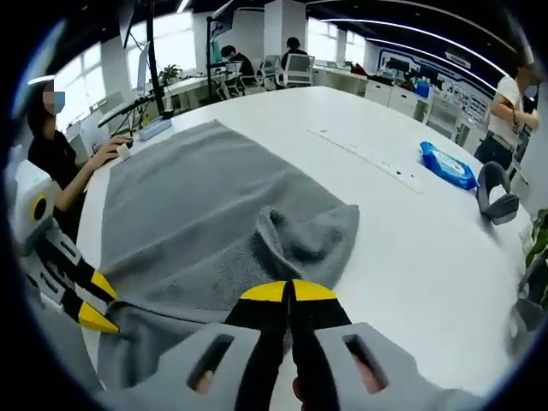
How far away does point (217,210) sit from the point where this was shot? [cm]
22.3 cm

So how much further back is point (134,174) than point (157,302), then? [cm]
16.5 cm

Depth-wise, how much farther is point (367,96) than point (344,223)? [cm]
197.3 cm

